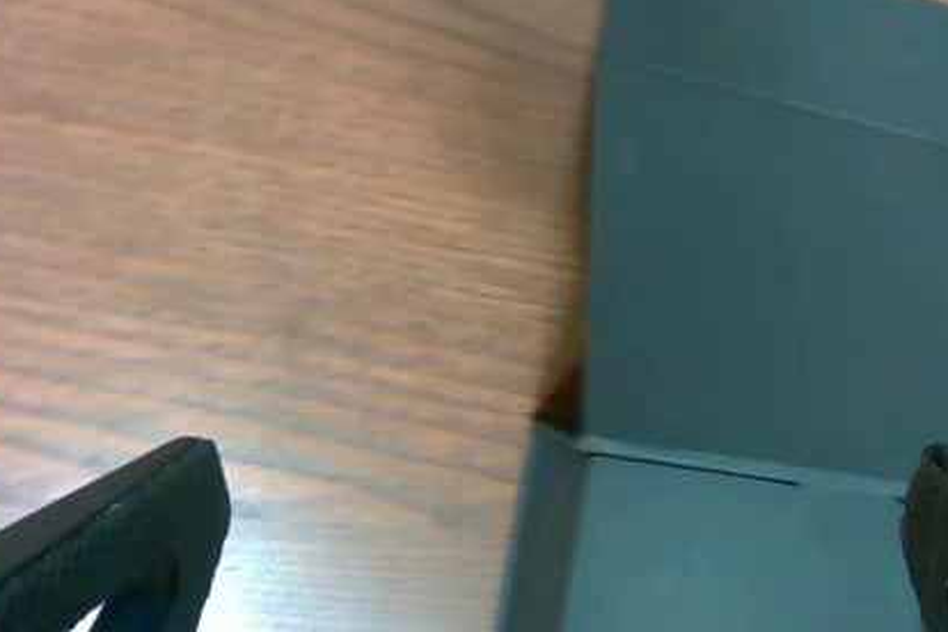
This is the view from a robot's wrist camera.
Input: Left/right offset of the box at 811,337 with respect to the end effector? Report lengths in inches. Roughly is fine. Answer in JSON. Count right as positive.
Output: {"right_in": 4}
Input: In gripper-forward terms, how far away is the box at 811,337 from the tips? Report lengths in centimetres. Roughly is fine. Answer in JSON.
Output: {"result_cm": 17}
